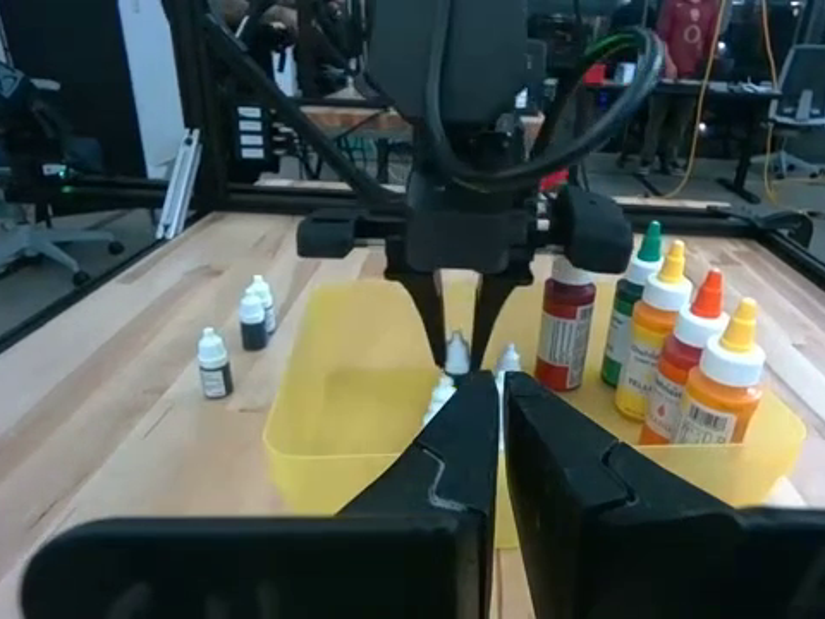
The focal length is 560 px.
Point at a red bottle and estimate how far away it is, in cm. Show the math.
Pixel: (568, 289)
Edges: (542, 321), (590, 327)
Size in pixels = sqrt((590 - 542)^2 + (327 - 321)^2) = 48 px
True size ≈ 3.2 cm
Distance from the camera = focal length * true size / size in pixels = 560 * 3.2 / 48 = 37.3 cm
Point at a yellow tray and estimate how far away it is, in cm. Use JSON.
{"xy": [342, 427], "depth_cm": 35.5}
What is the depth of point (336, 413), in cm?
36.8
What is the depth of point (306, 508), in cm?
24.7
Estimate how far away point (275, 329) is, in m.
0.467
